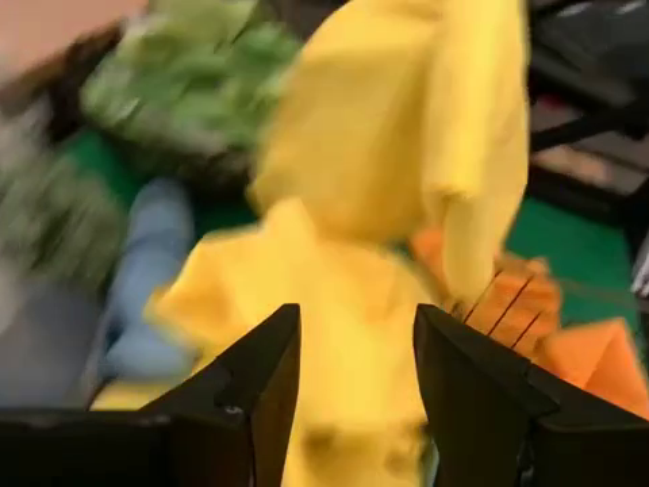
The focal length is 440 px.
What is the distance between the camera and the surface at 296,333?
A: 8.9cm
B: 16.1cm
A
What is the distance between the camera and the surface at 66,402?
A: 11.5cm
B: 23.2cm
B
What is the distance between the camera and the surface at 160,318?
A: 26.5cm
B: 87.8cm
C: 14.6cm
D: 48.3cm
A
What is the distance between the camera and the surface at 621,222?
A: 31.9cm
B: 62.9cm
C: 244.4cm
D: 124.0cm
B
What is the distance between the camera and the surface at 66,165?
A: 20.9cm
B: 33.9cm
B
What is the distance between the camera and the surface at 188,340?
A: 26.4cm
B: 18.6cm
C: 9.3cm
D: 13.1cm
A
